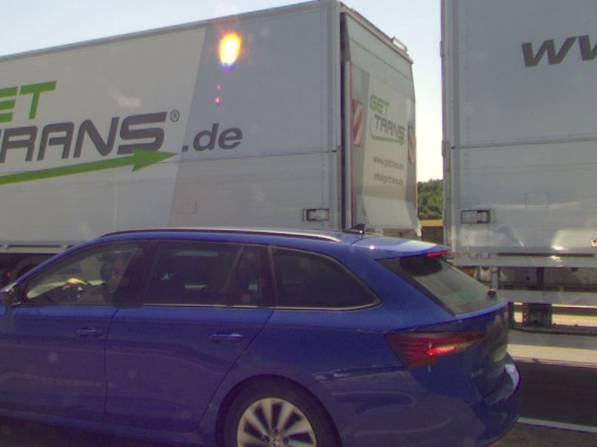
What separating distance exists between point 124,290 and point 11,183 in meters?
5.09

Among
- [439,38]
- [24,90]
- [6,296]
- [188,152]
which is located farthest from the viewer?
[24,90]

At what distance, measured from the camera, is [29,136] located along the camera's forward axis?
29.2ft

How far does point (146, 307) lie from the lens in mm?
4334

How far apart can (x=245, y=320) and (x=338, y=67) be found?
3789 mm

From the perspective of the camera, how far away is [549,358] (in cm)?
890

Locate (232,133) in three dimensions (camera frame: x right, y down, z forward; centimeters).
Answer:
(-73, -93, 775)

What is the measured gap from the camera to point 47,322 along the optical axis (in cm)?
459

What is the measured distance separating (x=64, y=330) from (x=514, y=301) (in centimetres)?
277

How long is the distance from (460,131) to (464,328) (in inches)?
130

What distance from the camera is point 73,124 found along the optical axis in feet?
28.3

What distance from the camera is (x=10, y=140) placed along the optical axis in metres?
9.04

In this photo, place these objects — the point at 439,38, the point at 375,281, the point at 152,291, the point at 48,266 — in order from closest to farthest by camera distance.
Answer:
the point at 375,281, the point at 152,291, the point at 48,266, the point at 439,38

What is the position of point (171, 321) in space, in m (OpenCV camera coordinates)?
(-0.75, 0.55, 4.21)

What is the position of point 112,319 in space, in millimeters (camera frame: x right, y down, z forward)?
(-1156, 572, 4396)

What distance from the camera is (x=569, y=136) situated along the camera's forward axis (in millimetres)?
6573

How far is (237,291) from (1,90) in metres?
6.44

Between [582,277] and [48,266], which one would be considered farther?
[582,277]

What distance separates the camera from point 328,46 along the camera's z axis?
700cm

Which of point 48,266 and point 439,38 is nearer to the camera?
point 48,266

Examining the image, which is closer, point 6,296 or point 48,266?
point 48,266

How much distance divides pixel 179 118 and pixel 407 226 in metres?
2.89

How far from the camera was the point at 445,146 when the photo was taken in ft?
22.3
